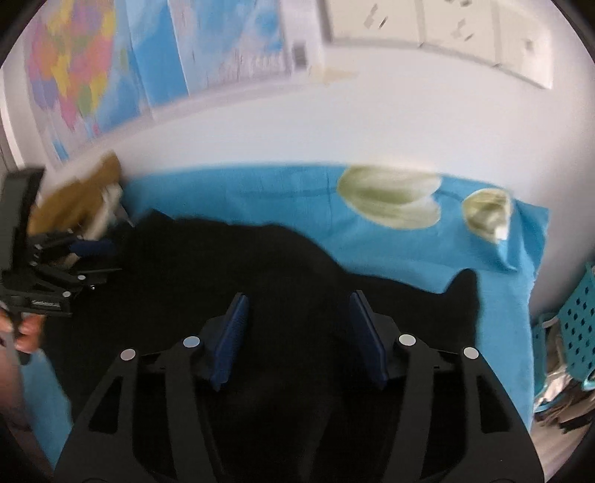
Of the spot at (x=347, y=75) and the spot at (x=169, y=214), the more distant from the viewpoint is the spot at (x=169, y=214).
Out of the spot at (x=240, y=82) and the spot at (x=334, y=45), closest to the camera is the spot at (x=334, y=45).
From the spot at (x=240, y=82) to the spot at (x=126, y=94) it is 209 millimetres.
